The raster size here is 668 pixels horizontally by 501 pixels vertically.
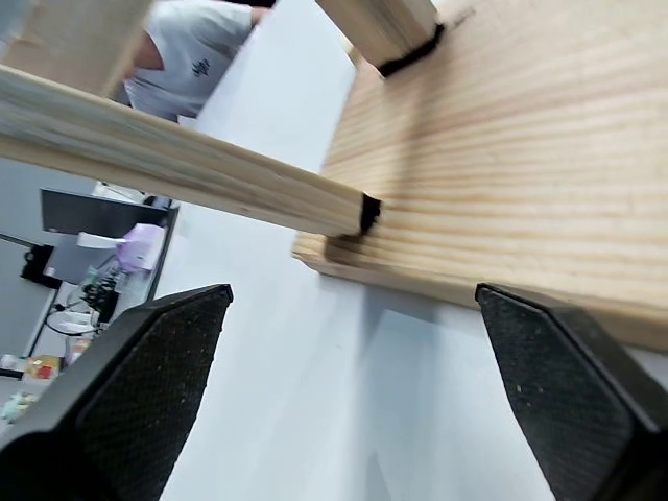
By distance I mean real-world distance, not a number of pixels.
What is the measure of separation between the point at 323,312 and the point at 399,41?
148mm

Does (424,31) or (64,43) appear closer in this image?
(64,43)

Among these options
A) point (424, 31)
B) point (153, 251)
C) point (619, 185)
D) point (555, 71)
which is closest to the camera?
point (619, 185)

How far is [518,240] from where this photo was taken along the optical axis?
0.318ft

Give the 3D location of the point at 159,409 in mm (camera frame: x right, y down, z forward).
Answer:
(-37, 28, 64)

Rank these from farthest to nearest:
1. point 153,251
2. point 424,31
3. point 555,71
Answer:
point 153,251
point 424,31
point 555,71

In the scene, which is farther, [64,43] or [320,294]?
[320,294]

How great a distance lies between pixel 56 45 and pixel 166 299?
0.268 feet

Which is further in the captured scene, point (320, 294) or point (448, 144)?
point (320, 294)

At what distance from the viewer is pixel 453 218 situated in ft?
0.383

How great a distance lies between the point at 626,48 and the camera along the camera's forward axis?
90mm

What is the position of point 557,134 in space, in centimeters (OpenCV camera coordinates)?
(6.6, -4.2, 9.8)

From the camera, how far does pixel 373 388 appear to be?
0.468 feet

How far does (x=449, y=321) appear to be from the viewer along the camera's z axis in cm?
12.6

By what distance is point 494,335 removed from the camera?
86 millimetres

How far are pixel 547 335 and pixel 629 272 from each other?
0.032 metres

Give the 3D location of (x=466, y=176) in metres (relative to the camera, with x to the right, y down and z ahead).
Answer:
(0.046, -0.035, 0.119)

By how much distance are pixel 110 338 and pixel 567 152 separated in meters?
0.125

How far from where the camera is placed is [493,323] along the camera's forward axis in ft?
0.286

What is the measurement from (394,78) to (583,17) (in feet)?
0.310

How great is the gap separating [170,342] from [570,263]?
0.332 ft

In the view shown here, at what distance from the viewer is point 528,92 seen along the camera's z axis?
11.1cm

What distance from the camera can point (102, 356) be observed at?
56 mm
